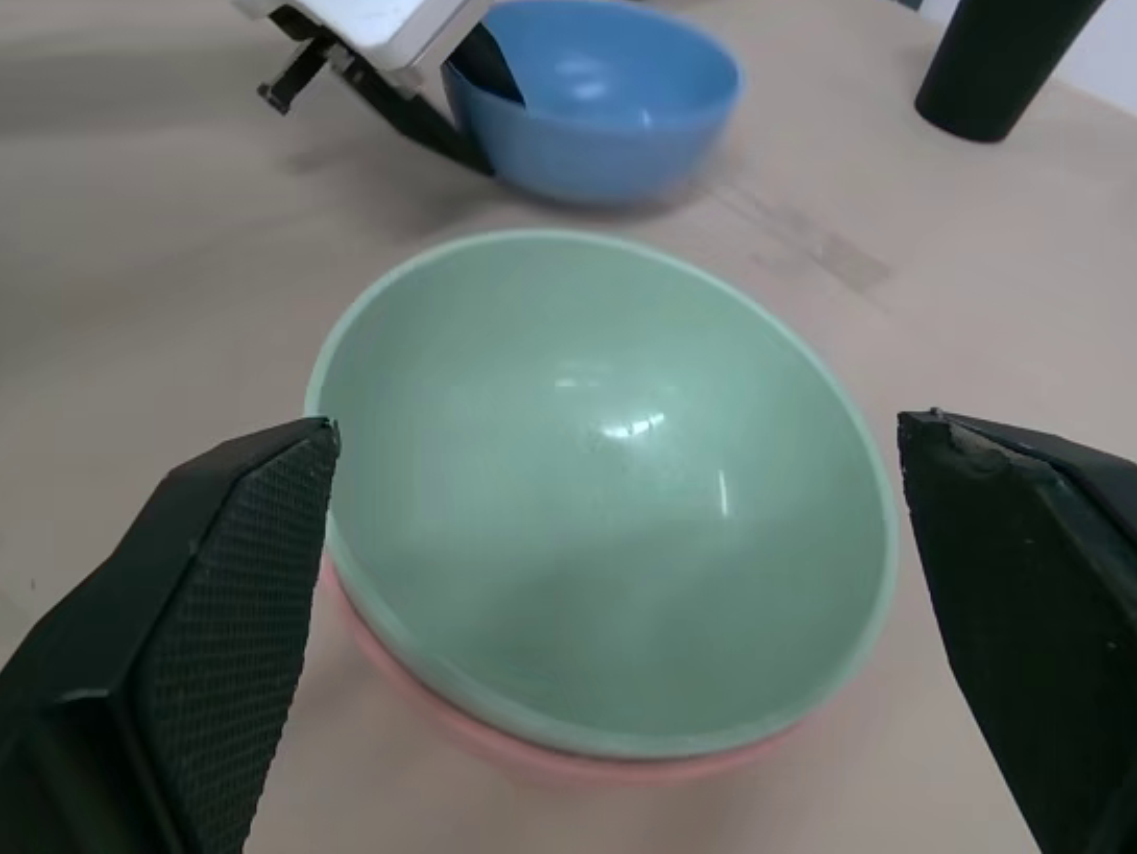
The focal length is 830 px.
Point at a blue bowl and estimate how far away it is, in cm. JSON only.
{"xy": [631, 92], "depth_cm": 40.1}
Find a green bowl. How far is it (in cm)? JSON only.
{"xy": [612, 525], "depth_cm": 23.9}
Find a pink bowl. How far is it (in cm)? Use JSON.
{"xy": [535, 761], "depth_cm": 14.0}
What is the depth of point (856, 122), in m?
0.485
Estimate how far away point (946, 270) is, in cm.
38.9
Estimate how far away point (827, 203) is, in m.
0.409
